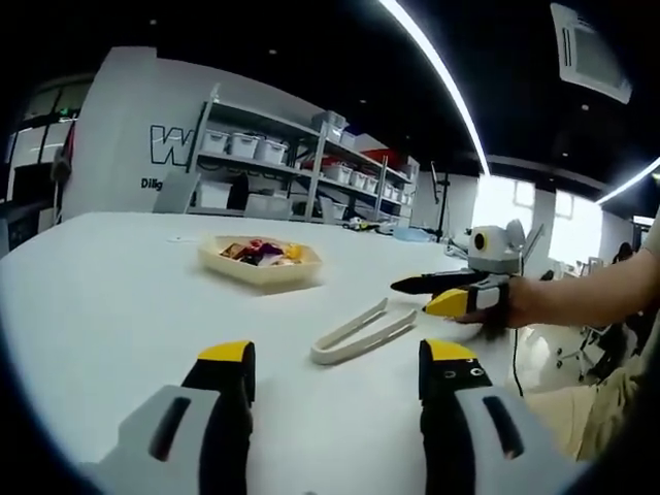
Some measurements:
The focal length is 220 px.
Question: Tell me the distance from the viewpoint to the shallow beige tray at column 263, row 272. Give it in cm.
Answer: 26.1 cm

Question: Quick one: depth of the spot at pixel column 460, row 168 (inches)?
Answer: 185.4 in

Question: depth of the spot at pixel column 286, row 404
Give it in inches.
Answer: 4.1 in

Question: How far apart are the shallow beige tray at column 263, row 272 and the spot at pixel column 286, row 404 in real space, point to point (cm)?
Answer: 17.9 cm

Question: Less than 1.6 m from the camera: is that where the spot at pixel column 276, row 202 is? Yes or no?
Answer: No

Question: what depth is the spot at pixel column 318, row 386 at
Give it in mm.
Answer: 127 mm

